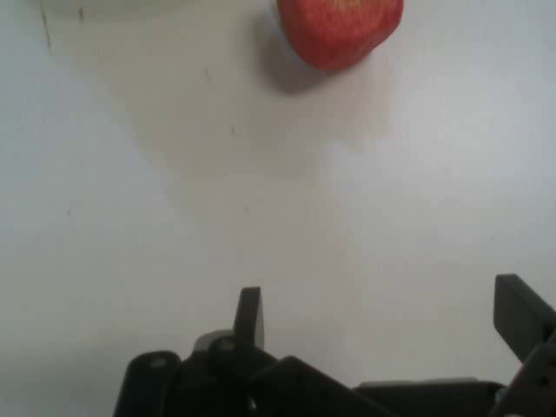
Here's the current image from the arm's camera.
[request] How far apart, point to point, are the red apple seen at 340,30 and the point at 307,75?
[reply] 66mm.
[request] Measure the straight-line distance from the point at 499,123 to the point at 73,327.
[reply] 306mm.
[request] Which object lies further away from the lens, the red apple seen at 340,30 or the point at 499,123?
[reply] The point at 499,123.
[request] the camera and the point at 64,204 less than 600mm apart?
[reply] Yes.
